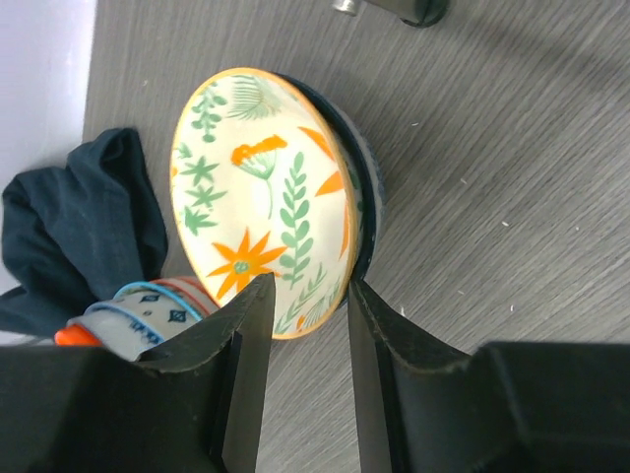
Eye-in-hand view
* **fingertips → the dark cloth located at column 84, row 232:** 27.4 centimetres
* **tool tip to the cream floral bowl located at column 263, row 194:** 8.6 centimetres
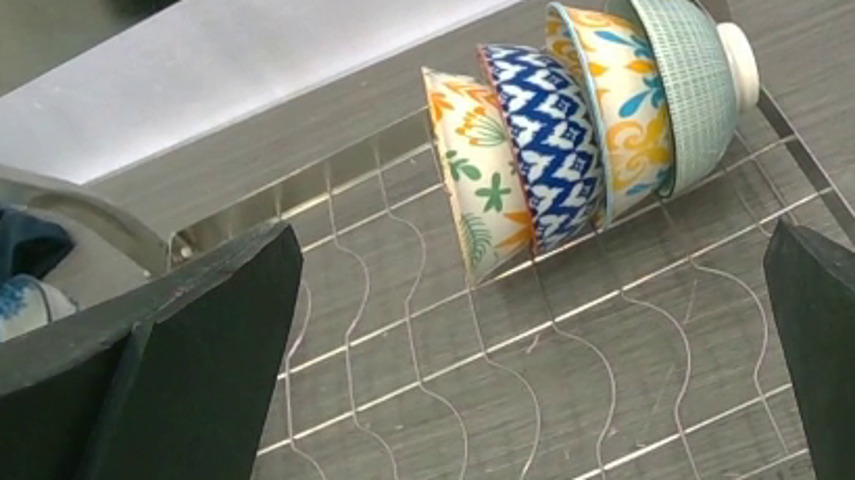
* **fingertips → the cream floral bowl located at column 491, row 209:** 23.9 centimetres
